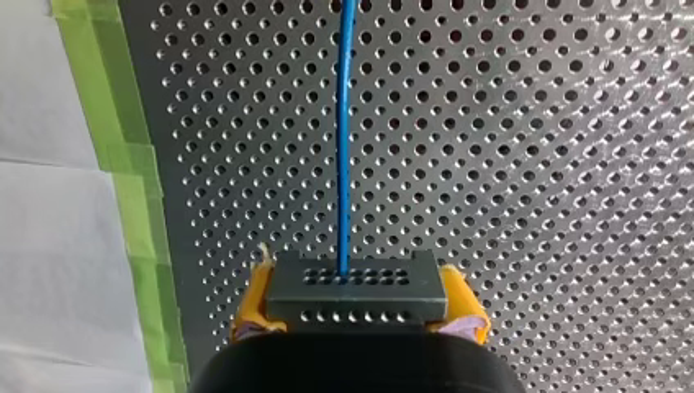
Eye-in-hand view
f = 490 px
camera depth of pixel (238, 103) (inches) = 15
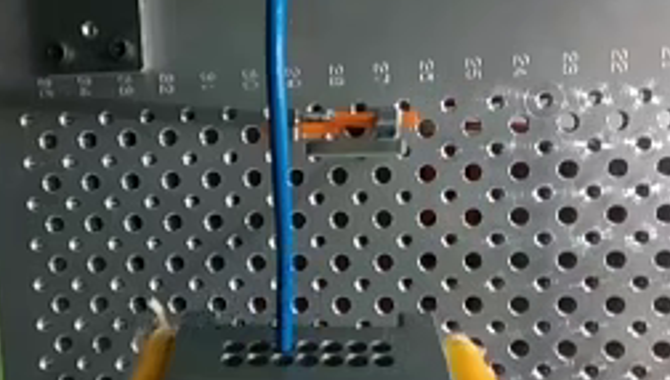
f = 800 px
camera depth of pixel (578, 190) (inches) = 14
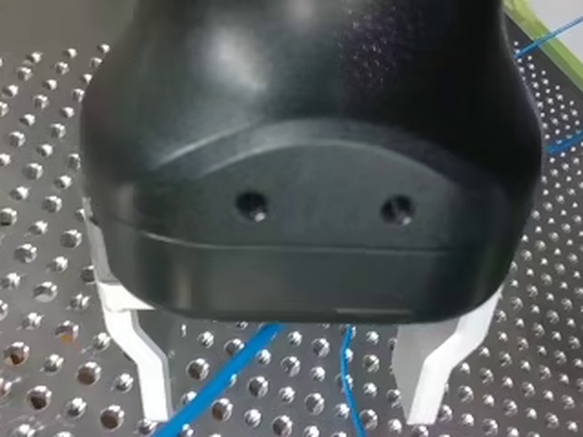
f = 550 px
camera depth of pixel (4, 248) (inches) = 9
